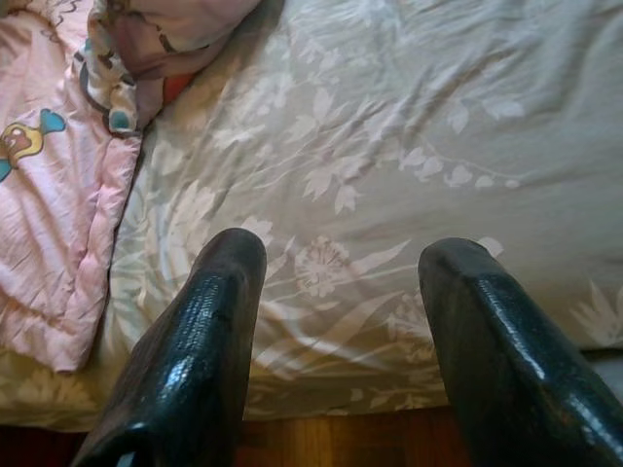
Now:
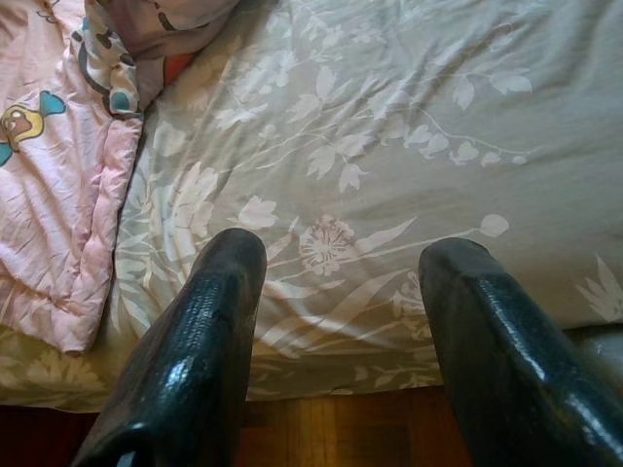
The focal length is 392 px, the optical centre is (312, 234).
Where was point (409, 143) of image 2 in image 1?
[404, 165]
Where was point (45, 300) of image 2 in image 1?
[38, 318]
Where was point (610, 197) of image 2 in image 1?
[602, 222]
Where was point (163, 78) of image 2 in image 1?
[162, 98]
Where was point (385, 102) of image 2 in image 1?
[381, 125]
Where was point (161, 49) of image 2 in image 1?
[161, 69]
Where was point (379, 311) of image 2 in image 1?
[373, 334]
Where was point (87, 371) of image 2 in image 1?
[78, 390]
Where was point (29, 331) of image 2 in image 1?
[21, 349]
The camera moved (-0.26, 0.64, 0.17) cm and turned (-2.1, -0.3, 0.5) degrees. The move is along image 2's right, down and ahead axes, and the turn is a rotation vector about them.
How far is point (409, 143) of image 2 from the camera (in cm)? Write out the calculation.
Same point in image 1: (404, 165)
Lens distortion: small
Without the rotation = (404, 165) rotated by (2.1, 0.3, -0.5) degrees = (406, 149)
Parallax in y = 149 - 143 = 6 px, too small to triangulate
Depth by eye ~ 37.5 cm
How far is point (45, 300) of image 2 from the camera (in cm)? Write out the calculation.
Same point in image 1: (38, 318)
Lens distortion: small
Without the rotation = (38, 318) rotated by (2.1, 0.3, -0.5) degrees = (44, 305)
Parallax in y = 305 - 300 = 5 px, too small to triangulate
Depth by eye ~ 43.6 cm
